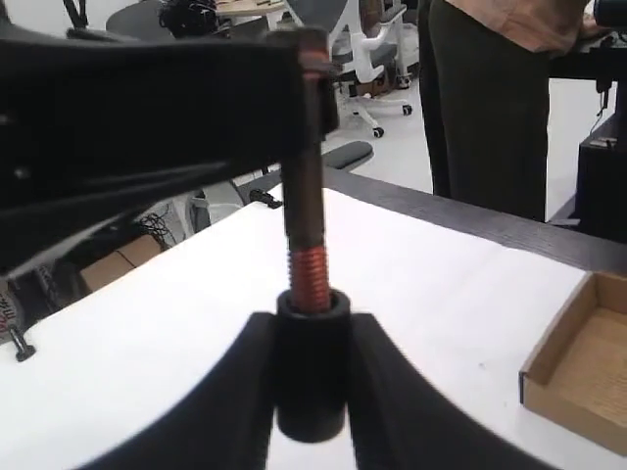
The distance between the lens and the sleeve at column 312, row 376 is 10.5 cm.
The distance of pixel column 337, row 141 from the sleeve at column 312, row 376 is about 290.0 cm.
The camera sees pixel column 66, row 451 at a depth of 46.0 cm.
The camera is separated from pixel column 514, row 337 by 46.8 cm.
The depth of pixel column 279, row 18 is 338.7 cm.
